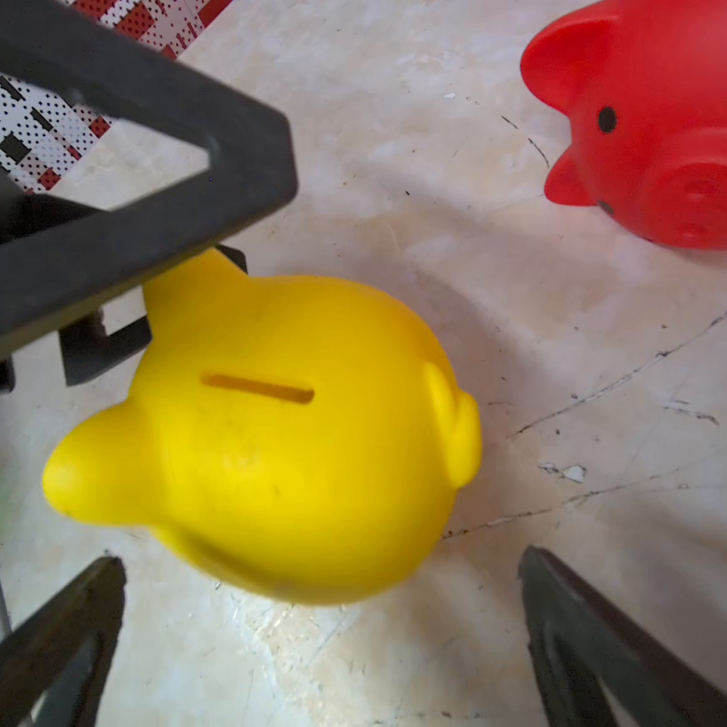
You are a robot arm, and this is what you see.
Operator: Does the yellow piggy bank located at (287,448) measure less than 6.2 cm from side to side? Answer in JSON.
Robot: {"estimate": false}
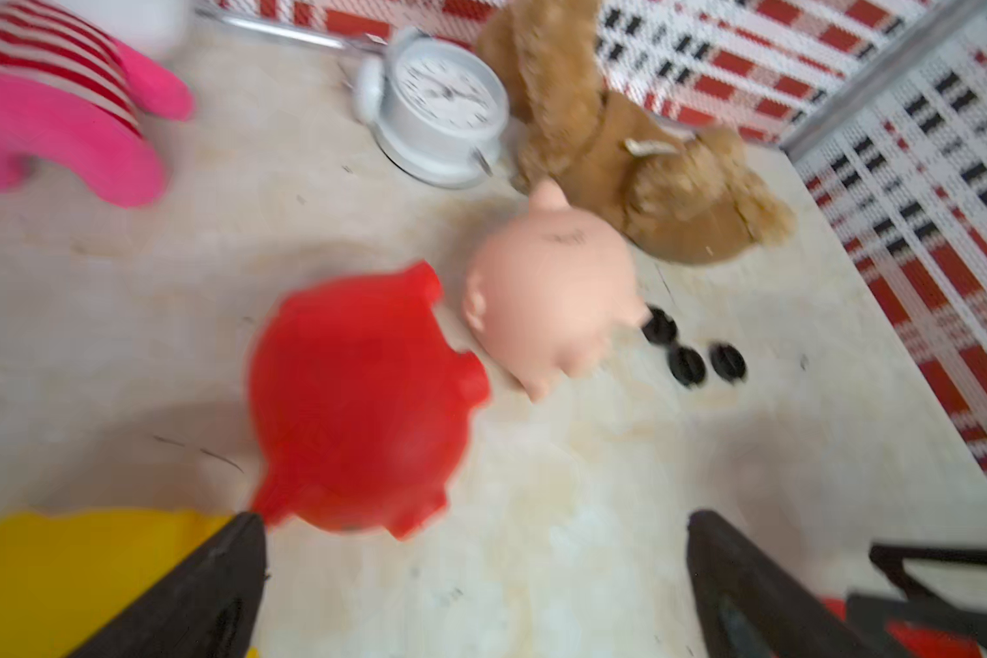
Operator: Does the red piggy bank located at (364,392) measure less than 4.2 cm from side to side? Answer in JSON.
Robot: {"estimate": false}
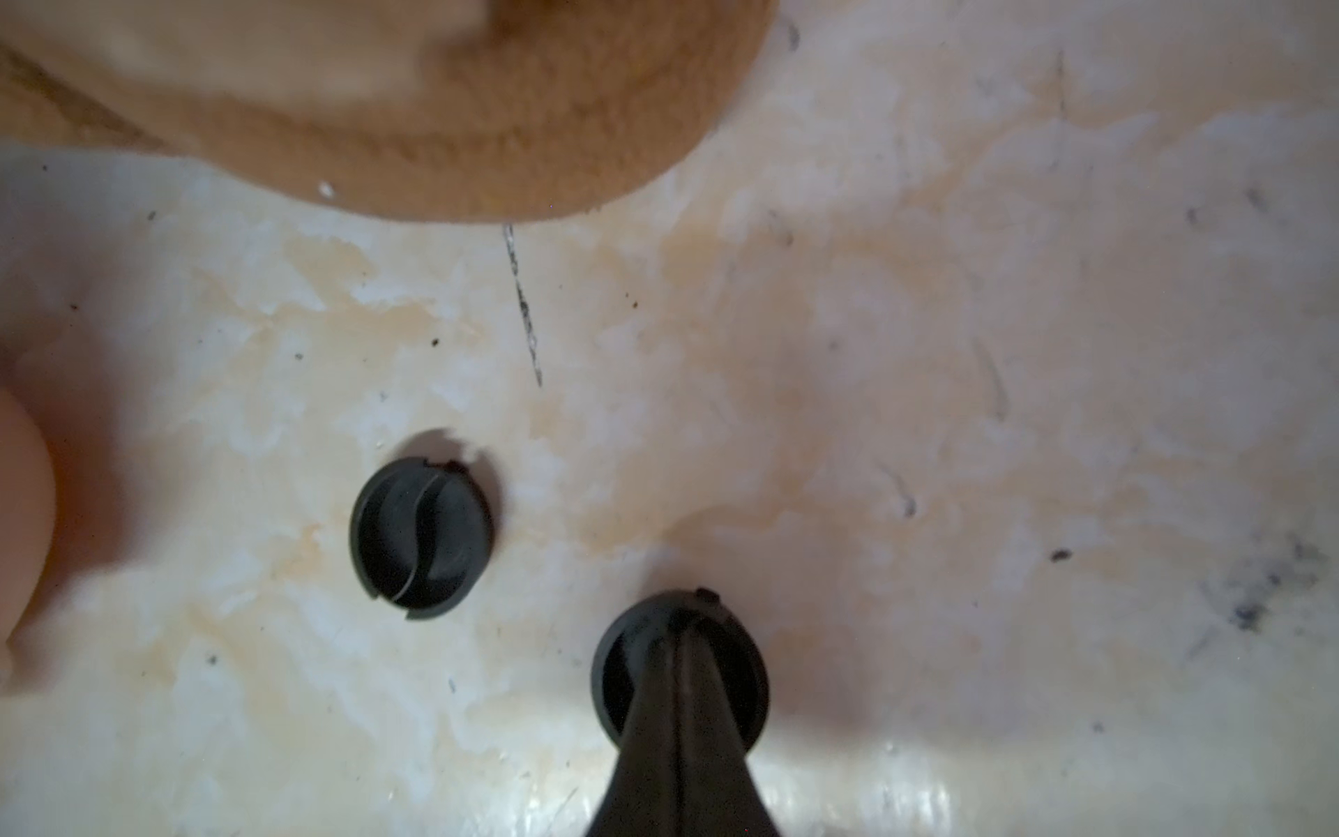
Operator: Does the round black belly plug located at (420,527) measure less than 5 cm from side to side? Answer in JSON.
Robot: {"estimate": true}
